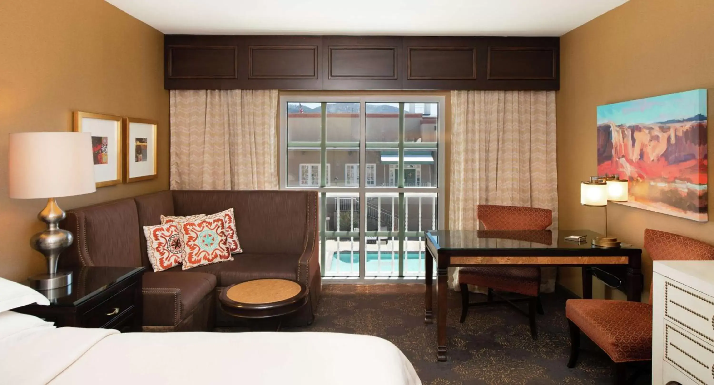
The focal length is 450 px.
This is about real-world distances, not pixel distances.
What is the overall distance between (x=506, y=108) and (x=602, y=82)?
0.93 meters

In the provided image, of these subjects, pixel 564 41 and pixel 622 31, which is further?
pixel 564 41

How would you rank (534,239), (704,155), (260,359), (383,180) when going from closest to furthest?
1. (260,359)
2. (704,155)
3. (534,239)
4. (383,180)

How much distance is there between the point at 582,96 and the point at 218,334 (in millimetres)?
3599

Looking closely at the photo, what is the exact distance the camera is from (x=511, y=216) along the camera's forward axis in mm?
3887

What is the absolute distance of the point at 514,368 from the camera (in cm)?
280

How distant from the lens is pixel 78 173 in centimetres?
241

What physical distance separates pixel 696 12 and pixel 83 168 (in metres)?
3.64

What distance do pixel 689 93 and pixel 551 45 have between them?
1.85 m

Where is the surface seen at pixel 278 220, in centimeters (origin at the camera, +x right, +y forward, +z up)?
(-71, 406, -25)

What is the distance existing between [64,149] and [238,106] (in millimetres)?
2152

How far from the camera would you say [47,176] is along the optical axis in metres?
2.29

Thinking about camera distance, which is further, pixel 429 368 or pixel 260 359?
pixel 429 368

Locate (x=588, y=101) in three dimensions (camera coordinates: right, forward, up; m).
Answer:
(1.98, 3.82, 0.78)

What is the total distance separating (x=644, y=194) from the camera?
3.07m

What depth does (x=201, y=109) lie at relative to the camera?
173 inches

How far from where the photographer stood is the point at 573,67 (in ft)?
13.3

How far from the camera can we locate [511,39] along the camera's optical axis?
4.30 meters

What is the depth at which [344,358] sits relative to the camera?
5.12ft

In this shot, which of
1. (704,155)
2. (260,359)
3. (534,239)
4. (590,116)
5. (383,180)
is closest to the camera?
(260,359)

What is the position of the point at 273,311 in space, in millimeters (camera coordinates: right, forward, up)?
(-509, 2705, -723)

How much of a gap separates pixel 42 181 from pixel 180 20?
2086mm
